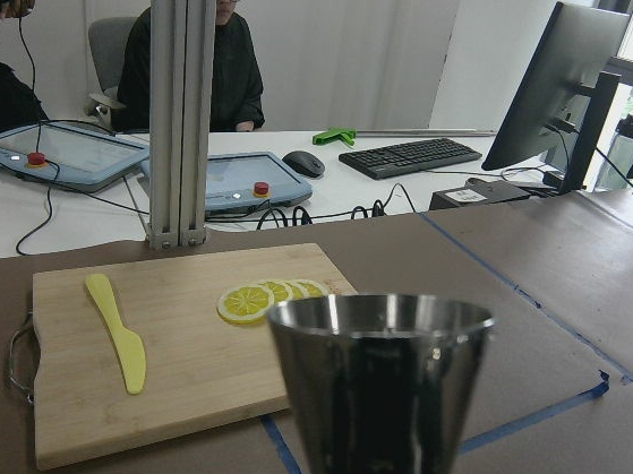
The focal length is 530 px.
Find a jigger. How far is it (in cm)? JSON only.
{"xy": [373, 385], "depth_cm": 19.7}
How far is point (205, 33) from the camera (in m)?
0.554
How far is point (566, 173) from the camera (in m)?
1.173
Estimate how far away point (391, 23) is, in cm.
260.2
